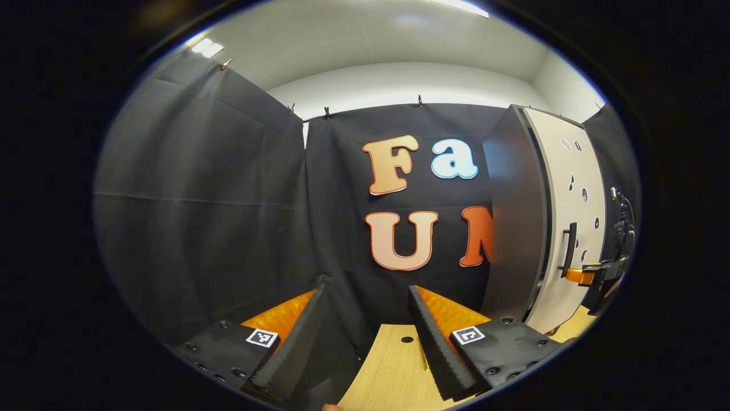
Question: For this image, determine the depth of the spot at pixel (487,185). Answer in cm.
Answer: approximately 73.6 cm

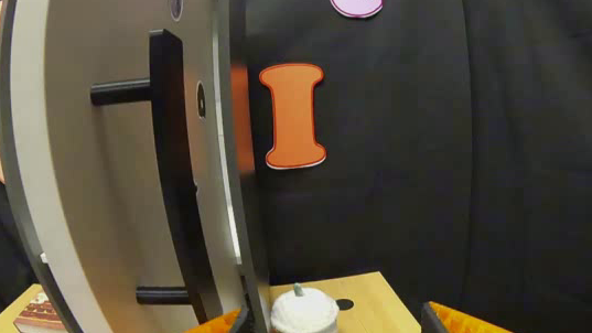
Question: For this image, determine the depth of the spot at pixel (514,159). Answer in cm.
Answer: approximately 79.3 cm

